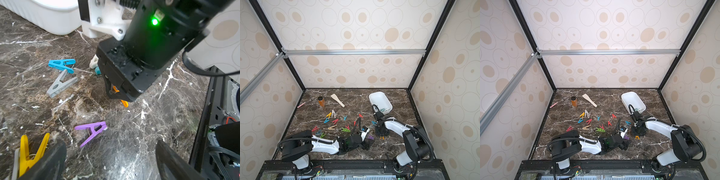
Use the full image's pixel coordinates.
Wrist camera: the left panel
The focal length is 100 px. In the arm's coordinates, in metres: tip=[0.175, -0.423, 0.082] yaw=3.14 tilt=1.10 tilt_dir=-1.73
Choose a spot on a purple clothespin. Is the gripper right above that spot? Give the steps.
Purple clothespin: at (91, 131)
Where the gripper would land: (95, 152)
Offset right in the picture: about -0.010 m
Offset up in the picture: about 0.025 m
Picture right, in the arm's axes = (cos(yaw), sin(yaw)) = (cos(3.14), sin(3.14)) = (-1.000, 0.002)
Picture up, in the arm's axes = (-sin(yaw), cos(yaw)) = (-0.002, -1.000)
Move = offset right * picture right + offset up * picture up = -0.010 * (-1.000, 0.002) + 0.025 * (-0.002, -1.000) = (0.010, -0.025) m
New position = tip + move = (0.175, -0.423) + (0.010, -0.025) = (0.185, -0.448) m
Length of the move = sqrt(0.010^2 + (-0.025)^2) = 0.027 m
Lined up (within 0.02 m)? 0.027 >= 0.02, so no
